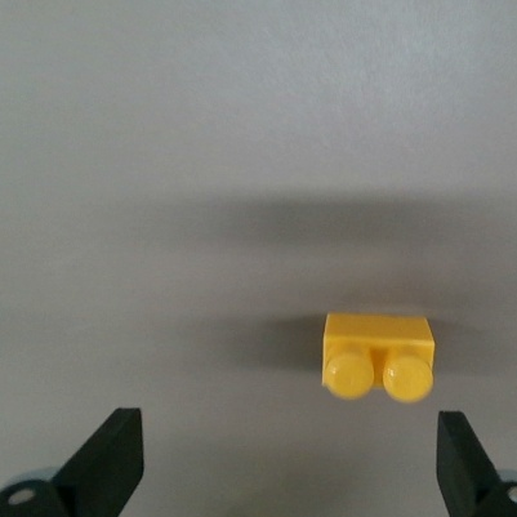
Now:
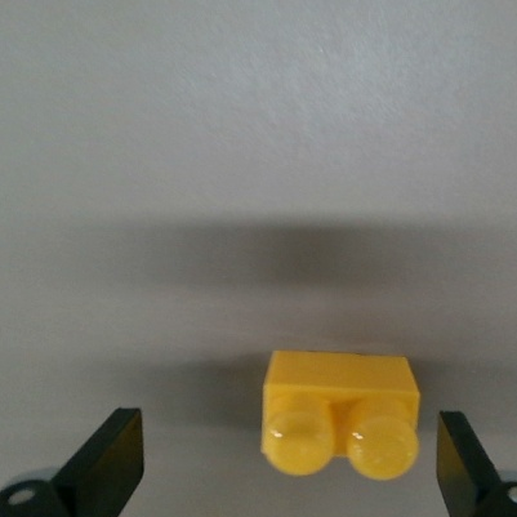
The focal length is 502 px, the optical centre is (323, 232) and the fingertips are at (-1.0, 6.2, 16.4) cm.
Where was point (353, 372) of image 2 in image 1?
[386, 327]
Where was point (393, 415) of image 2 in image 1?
[416, 357]
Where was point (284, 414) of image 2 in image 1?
[338, 356]
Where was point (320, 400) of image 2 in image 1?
[363, 346]
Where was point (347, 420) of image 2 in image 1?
[383, 361]
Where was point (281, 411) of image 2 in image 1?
[336, 354]
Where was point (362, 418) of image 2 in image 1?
[394, 359]
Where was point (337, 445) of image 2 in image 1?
[376, 377]
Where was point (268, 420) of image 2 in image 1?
[327, 360]
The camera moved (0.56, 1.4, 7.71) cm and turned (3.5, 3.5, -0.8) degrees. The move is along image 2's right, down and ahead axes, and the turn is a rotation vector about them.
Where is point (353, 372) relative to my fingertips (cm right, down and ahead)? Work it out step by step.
Match in image 1: (386, 327)
Lens distortion: small
Corrected for the turn = (386, 327) rotated by (-3.5, -3.5, 0.8) degrees = (354, 359)
Disparity in y = 359 − 372 = -13 px
Pixels from centre = 359 − 232 = 127 px
Depth = (focal length × move down − pixels from centre × move ahead) ÷ disparity = (502 × 1.4 − 127 × 7.71) ÷ (-13) = (702.8 − 979.17) ÷ (-13) = -276.37 ÷ (-13) = 21.3 cm
Right of the camera = (x − centre x) × depth ÷ focal length = (353 − 323) × 21.3 ÷ 502 = 1.3 cm
Down from the camera = (y − centre y) × depth ÷ focal length = (372 − 232) × 21.3 ÷ 502 = 5.9 cm
Offset = (right, down, depth) − fingertips = (1.3, 5.9, 21.3) − (-1.0, 6.2, 16.4) = (2.3, -0.3, 4.9) cm
Between the fingers? no
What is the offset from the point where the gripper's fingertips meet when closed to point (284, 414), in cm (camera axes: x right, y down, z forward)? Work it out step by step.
Match in image 1: (338, 356)
Lens distortion: small
Corrected for the turn = (338, 356) rotated by (-3.5, -3.5, 0.8) degrees = (305, 389)
Disparity in y = 389 − 414 = -25 px
Pixels from centre = 389 − 232 = 157 px
Depth = (focal length × move down − pixels from centre × move ahead) ÷ disparity = (502 × 1.4 − 157 × 7.71) ÷ (-25) = (702.8 − 1210.47) ÷ (-25) = -507.67 ÷ (-25) = 20.3 cm
Right of the camera = (x − centre x) × depth ÷ focal length = (284 − 323) × 20.3 ÷ 502 = -1.6 cm
Down from the camera = (y − centre y) × depth ÷ focal length = (414 − 232) × 20.3 ÷ 502 = 7.4 cm
Offset = (right, down, depth) − fingertips = (-1.6, 7.4, 20.3) − (-1.0, 6.2, 16.4) = (-0.6, 1.2, 3.9) cm
Between the fingers? no
